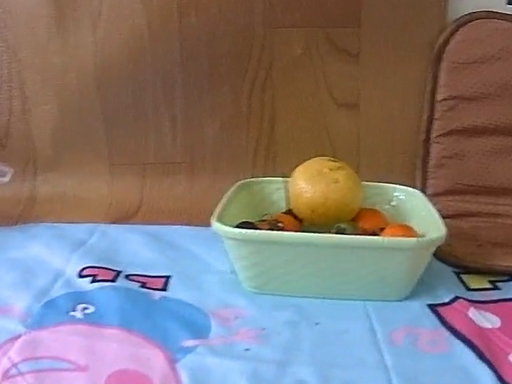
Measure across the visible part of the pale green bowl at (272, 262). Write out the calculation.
Actual span ≈ 15.9 cm
Edge pixels: (217, 233), (439, 245)
Span in pixels = √((439 − 217)² + (245 − 233)²) = 222 px
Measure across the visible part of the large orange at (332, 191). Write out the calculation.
Actual span ≈ 6.7 cm
Edge pixels: (287, 191), (362, 191)
Span in pixels = 362 − 287 = 75 px
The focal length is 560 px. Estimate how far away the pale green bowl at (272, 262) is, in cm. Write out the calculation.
Distance from the camera = focal length × actual span ÷ span in pixels = 560 × 15.9 ÷ 222 = 40.1 cm
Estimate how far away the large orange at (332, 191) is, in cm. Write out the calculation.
Distance from the camera = focal length × actual span ÷ span in pixels = 560 × 6.7 ÷ 75 = 50.0 cm
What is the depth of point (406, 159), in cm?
56.1
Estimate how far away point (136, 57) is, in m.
0.541
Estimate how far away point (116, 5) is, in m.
0.517
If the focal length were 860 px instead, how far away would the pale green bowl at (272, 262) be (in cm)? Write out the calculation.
Distance from the camera = focal length × actual span ÷ span in pixels = 860 × 15.9 ÷ 222 = 61.6 cm
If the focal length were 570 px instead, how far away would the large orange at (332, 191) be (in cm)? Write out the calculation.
Distance from the camera = focal length × actual span ÷ span in pixels = 570 × 6.7 ÷ 75 = 50.9 cm
